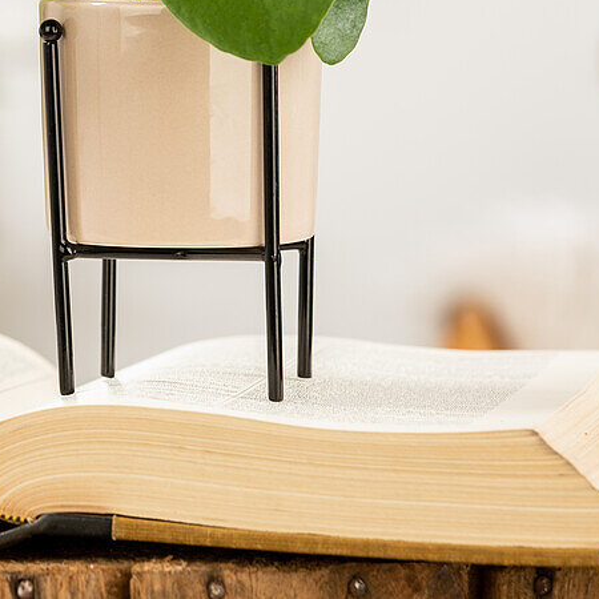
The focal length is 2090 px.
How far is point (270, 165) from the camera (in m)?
0.604
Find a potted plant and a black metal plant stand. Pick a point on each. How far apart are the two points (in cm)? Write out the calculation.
Potted plant: pixel (180, 5), depth: about 56.1 cm
Black metal plant stand: pixel (124, 252), depth: about 61.0 cm
Offset across the image: about 7.1 cm
Depth offset = 61.0 - 56.1 = 4.9 cm
Straight-line distance = sqrt(offset across the image^2 + depth offset^2) = sqrt(7.1^2 + 4.9^2) = 8.6 cm
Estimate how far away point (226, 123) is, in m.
0.604
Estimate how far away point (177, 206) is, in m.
0.604
